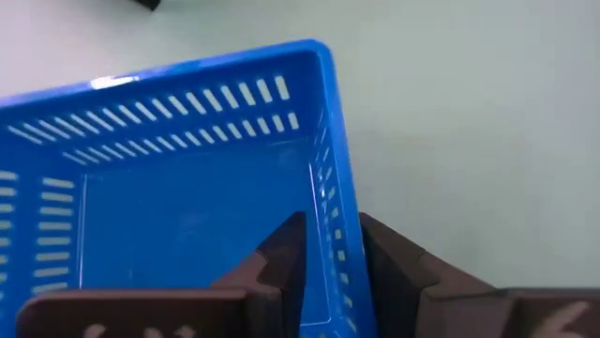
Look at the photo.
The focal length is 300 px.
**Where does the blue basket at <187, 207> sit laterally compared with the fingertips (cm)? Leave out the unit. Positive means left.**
7.0

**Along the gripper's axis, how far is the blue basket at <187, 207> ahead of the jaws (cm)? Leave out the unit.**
4.5

